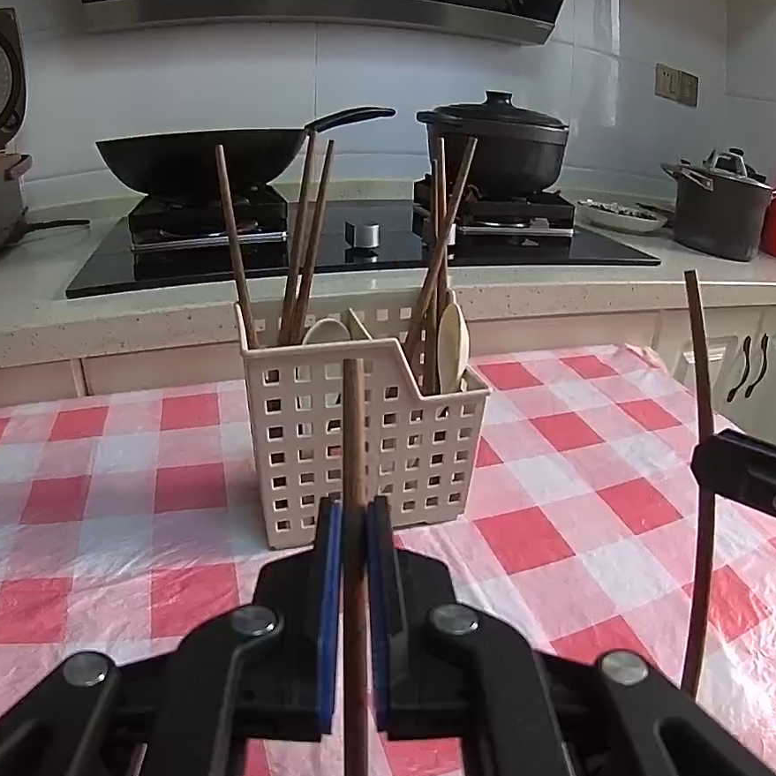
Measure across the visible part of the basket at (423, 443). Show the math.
Actual size ≈ 14.3 cm
Edge pixels: (250, 428), (487, 397)
Size in pixels = √((487 − 250)² + (428 − 397)²) = 239 px
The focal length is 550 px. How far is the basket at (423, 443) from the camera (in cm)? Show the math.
Depth = focal length × actual size ÷ size in pixels = 550 × 14.3 ÷ 239 = 32.9 cm
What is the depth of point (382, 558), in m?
0.096
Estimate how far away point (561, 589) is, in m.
0.315
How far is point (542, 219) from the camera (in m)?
0.804
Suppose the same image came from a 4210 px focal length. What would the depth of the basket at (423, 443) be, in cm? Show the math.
Depth = focal length × actual size ÷ size in pixels = 4210 × 14.3 ÷ 239 = 251.9 cm
